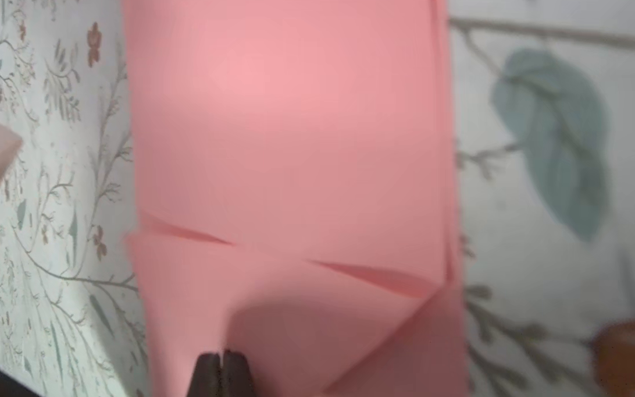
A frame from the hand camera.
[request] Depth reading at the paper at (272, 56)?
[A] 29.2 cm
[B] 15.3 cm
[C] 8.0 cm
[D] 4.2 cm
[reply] C
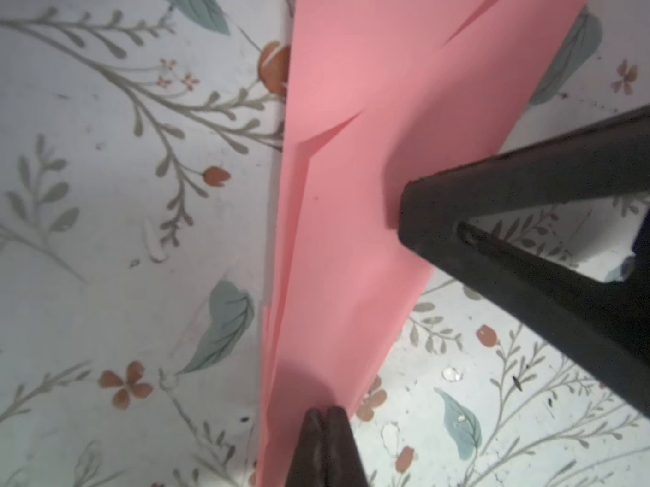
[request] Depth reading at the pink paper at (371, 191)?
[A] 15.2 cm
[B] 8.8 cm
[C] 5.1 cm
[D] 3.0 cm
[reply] B
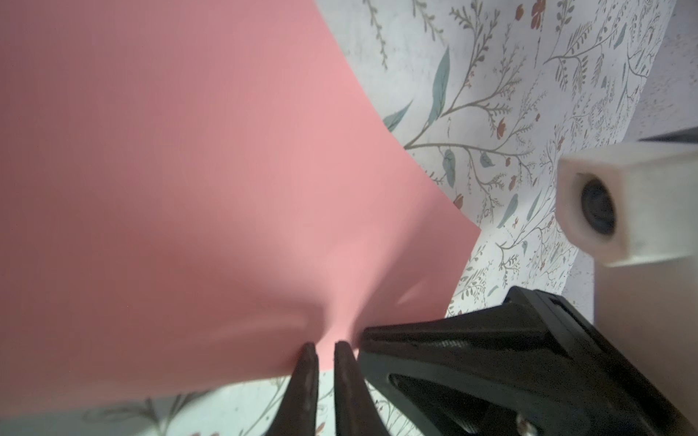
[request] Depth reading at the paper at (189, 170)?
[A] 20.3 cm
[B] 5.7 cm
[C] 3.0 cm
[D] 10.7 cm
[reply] B
